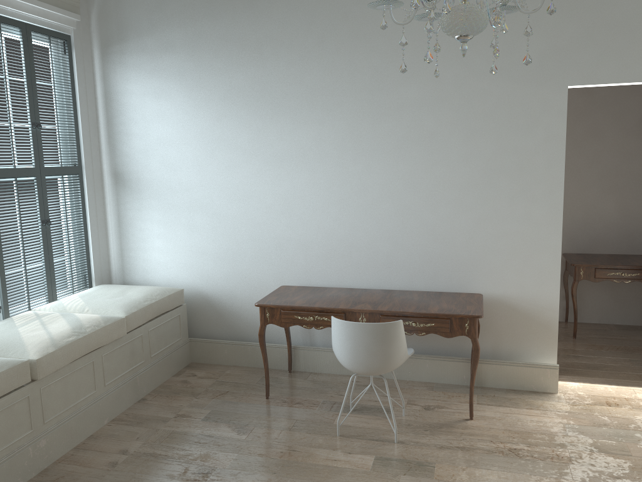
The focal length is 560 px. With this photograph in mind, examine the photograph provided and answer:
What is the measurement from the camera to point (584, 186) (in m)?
5.05

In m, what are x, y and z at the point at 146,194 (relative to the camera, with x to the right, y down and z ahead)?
(-1.40, -0.37, 4.44)

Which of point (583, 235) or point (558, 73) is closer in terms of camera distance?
point (558, 73)

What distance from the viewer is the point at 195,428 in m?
3.35

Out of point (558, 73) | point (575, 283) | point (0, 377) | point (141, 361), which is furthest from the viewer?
point (575, 283)

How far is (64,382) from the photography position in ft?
10.2

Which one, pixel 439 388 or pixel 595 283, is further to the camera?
pixel 595 283

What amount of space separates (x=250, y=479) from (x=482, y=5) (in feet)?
7.78

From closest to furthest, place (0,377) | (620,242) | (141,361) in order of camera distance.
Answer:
(0,377), (141,361), (620,242)

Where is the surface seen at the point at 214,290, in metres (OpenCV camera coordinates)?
(-0.85, 0.39, 4.41)

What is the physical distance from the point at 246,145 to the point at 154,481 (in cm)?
236

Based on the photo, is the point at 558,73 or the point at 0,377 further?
the point at 558,73

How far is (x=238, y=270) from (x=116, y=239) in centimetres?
110

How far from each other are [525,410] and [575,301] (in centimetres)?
161

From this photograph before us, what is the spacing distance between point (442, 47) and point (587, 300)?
2.91 m

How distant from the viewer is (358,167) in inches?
155

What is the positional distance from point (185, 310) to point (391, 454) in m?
2.08

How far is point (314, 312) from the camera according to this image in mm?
3525

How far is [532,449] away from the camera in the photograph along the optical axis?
302 cm

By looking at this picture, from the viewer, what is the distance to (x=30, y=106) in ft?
12.4

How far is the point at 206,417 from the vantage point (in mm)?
3497

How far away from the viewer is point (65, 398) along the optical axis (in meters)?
3.11

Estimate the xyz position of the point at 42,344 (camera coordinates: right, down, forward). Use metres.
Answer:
(-1.51, 0.56, 3.01)
